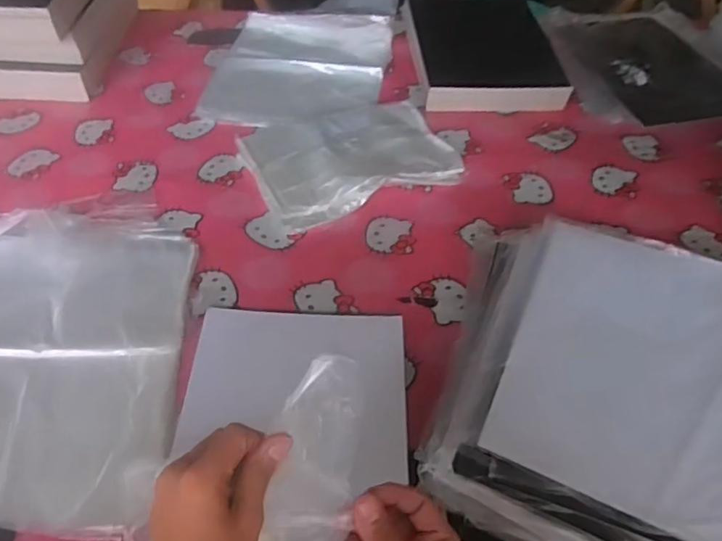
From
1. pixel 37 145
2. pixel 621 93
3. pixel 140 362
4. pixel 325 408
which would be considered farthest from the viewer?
pixel 621 93

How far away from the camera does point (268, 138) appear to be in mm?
1020

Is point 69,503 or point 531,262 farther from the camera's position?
point 531,262

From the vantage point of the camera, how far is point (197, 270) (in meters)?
0.798

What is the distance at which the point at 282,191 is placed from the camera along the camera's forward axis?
91.6 cm

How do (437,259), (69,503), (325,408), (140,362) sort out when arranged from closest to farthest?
(325,408) < (69,503) < (140,362) < (437,259)

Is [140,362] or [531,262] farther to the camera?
[531,262]

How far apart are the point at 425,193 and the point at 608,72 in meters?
0.521

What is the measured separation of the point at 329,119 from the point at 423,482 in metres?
0.691

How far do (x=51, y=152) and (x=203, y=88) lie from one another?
1.072ft

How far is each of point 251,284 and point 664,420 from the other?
512 millimetres

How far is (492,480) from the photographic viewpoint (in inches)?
21.71

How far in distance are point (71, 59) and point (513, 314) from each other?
2.987 feet

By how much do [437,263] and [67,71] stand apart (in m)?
0.805

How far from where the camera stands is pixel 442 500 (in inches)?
22.34

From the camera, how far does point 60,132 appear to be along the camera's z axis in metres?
1.026

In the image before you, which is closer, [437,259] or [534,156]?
[437,259]

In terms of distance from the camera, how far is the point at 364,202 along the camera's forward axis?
3.004 ft

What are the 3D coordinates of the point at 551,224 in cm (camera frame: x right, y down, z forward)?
(25.3, -5.9, 81.7)

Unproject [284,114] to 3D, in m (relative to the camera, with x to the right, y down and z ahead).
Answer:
(-0.144, -0.284, 1.074)

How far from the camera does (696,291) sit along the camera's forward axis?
0.713m

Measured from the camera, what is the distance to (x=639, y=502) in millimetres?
552

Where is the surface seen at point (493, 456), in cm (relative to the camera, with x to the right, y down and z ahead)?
(12.7, 18.3, 56.4)
